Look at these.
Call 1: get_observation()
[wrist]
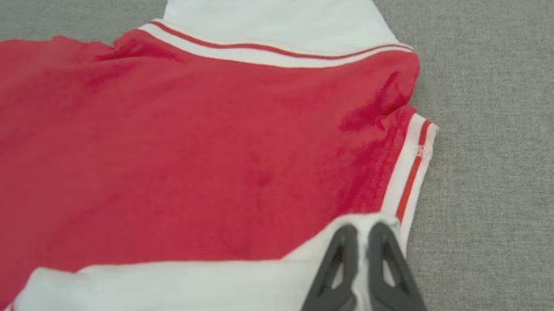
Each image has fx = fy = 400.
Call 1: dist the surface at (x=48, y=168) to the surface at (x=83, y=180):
2.2 cm.
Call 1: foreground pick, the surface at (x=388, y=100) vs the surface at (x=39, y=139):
The surface at (x=388, y=100).
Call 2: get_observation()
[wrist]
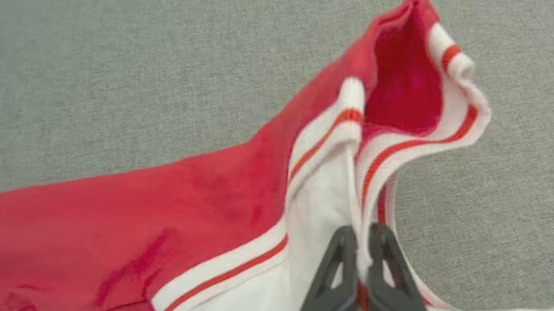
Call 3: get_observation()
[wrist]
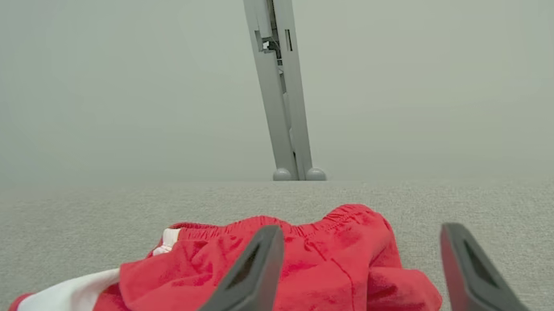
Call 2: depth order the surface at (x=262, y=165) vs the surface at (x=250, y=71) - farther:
The surface at (x=250, y=71).
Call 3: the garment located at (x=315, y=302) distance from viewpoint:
17.9 cm.
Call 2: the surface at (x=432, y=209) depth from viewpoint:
19.8 cm.
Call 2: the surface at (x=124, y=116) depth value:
24.2 cm.
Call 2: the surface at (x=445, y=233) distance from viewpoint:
19.1 cm.
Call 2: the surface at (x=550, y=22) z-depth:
26.2 cm.
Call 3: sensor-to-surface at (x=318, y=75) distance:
72.5 cm.
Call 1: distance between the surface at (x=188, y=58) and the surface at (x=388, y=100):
11.9 cm.
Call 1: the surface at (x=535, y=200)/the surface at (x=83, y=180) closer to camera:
The surface at (x=535, y=200).
